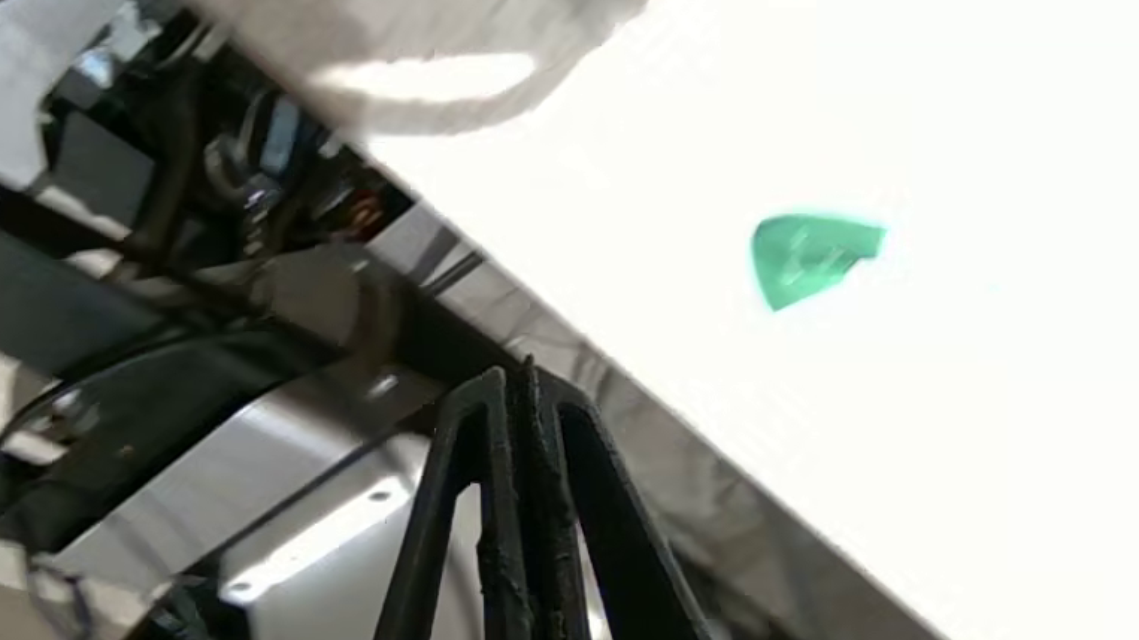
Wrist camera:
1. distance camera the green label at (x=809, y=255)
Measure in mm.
Looks like 230 millimetres.
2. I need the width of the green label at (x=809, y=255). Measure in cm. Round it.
Maybe 3 centimetres.
